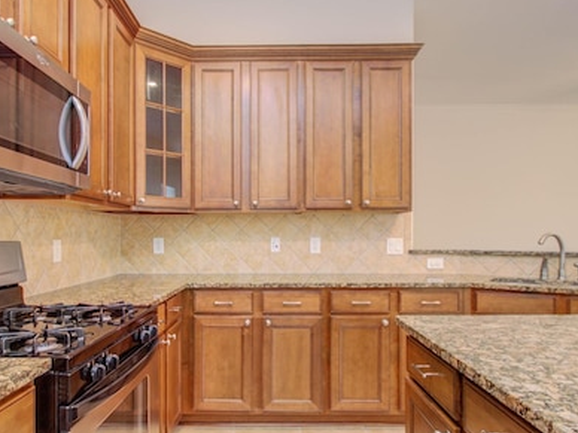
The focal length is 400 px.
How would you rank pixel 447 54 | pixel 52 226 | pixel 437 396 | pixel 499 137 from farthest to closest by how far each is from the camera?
1. pixel 499 137
2. pixel 447 54
3. pixel 52 226
4. pixel 437 396

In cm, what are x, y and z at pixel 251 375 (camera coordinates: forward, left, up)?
(243, 24, -99)

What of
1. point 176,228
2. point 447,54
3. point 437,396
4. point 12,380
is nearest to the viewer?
point 12,380

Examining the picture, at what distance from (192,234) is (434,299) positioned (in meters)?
1.72

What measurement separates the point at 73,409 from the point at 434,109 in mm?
5292

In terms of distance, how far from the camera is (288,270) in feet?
9.80

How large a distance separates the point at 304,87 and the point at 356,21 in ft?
2.48

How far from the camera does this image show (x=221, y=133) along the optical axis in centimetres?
270

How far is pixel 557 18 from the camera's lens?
335 cm

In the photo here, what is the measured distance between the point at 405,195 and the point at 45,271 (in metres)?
2.21

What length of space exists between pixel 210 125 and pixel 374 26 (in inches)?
56.2

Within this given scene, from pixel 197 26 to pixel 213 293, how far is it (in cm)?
197

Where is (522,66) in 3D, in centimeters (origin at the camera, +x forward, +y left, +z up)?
(419, -225, 146)

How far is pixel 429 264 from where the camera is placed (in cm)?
308

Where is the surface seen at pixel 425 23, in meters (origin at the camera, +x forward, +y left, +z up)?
(3.37, -1.06, 1.53)

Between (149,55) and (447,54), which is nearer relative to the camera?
(149,55)

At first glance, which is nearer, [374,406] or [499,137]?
[374,406]

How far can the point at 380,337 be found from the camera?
251cm

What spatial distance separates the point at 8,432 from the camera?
0.80 m

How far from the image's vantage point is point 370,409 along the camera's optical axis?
248 centimetres

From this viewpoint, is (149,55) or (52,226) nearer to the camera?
(52,226)

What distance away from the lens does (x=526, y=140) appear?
17.5 ft

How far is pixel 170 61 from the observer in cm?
263
